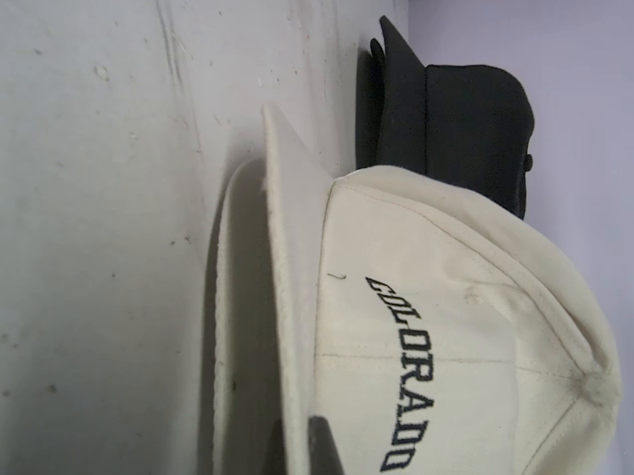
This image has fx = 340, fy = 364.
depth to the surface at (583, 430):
18 centimeters
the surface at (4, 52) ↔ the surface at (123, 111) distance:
3 centimeters
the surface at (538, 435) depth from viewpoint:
18 centimeters
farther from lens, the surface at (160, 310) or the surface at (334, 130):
the surface at (334, 130)
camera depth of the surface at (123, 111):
10 centimeters
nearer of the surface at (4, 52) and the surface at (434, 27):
the surface at (4, 52)
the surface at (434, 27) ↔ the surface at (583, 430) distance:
58 centimeters
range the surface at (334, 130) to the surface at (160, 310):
19 centimeters
